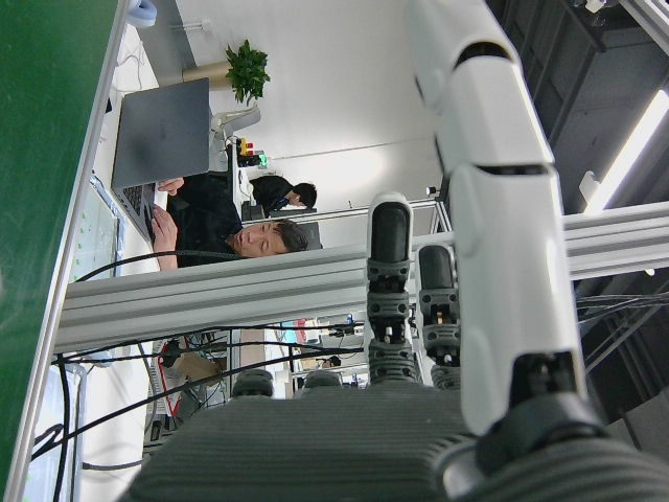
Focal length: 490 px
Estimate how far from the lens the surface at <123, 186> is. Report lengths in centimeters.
106.1 centimeters
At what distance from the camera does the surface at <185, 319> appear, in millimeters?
465 millimeters
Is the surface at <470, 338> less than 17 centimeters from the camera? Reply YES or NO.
YES
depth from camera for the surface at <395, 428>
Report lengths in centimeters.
8.4 centimeters
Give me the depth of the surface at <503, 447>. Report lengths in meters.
0.067 meters
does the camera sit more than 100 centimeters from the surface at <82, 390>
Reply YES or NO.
NO
